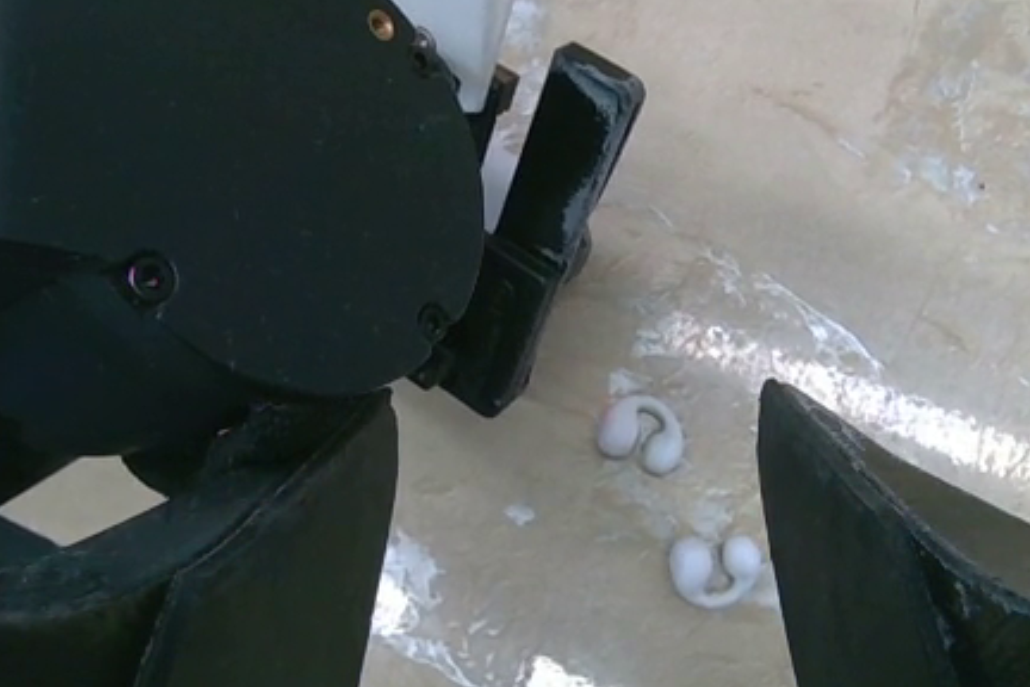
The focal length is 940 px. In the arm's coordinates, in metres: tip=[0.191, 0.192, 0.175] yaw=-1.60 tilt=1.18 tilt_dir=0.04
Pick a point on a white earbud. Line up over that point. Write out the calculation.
White earbud: pixel (621, 425)
Going straight down, the gripper lands at: (656, 492)
Gap right in the picture ~ -0.010 m
Gap up in the picture ~ 0.020 m
Picture right, in the arm's axes = (cos(yaw), sin(yaw)) = (cos(-1.60), sin(-1.60)) = (-0.029, -1.000)
Picture up, in the arm's axes = (-sin(yaw), cos(yaw)) = (1.000, -0.029)
Move = gap right * picture right + gap up * picture up = -0.010 * (-0.029, -1.000) + 0.020 * (1.000, -0.029) = (0.020, 0.009) m
Target = tip + move = (0.191, 0.192) + (0.020, 0.009) = (0.211, 0.201) m
Distance to move = sqrt(0.020**2 + 0.009**2) = 0.022 m
Lined up already (within 0.02 m)? 0.022 >= 0.02, so no
